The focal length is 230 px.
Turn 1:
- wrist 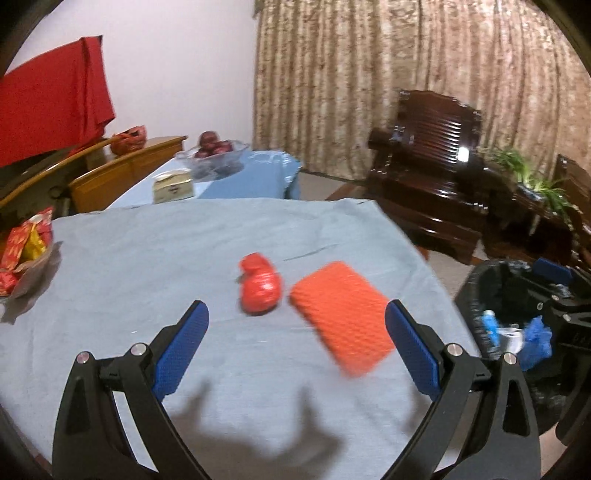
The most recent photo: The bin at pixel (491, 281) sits 12 in from the camera.
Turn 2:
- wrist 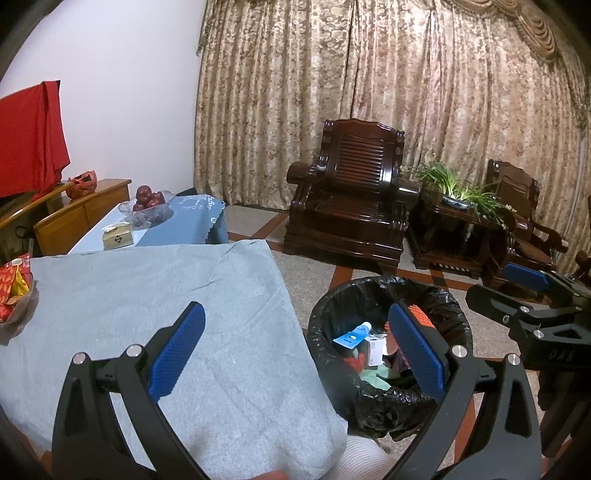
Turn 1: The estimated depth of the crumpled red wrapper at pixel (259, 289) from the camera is 10 in.
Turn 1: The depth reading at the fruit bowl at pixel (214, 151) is 27 in.
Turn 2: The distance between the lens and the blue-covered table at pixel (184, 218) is 34 in.
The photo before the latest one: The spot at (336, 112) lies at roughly 74 in from the camera.
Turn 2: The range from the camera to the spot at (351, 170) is 71 in.
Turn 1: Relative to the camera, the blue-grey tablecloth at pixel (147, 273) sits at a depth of 13 in.
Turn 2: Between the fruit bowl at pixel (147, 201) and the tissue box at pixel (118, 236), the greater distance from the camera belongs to the fruit bowl.
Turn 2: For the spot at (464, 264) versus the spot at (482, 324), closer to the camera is the spot at (482, 324).
